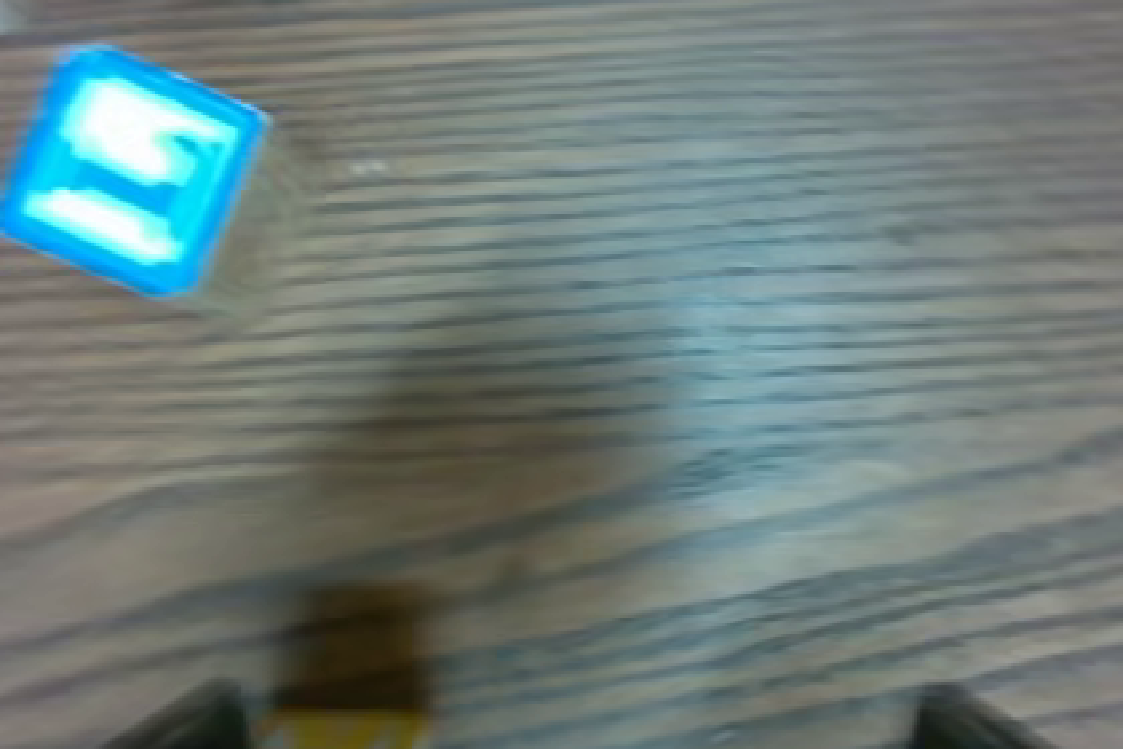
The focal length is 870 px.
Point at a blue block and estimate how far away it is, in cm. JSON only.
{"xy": [135, 164], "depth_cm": 12.3}
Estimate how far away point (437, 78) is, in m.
0.156
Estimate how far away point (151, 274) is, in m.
0.124
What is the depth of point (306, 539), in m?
0.154
